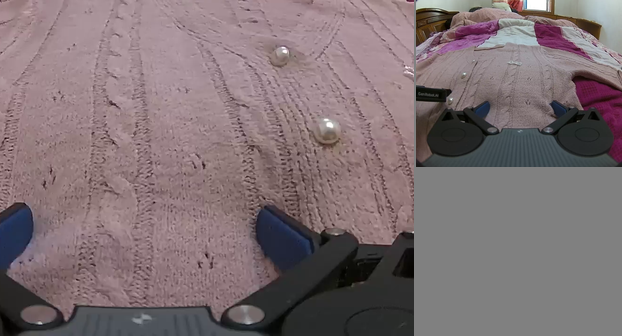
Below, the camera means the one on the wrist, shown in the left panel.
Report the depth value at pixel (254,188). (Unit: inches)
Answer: 5.9in.
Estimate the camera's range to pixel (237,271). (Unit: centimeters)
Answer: 12.8cm.
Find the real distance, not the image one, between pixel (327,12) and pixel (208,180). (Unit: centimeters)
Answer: 21.2cm.
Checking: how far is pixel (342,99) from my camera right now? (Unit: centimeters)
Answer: 18.7cm.
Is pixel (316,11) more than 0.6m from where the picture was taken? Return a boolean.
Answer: False
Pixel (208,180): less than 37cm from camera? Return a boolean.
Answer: True
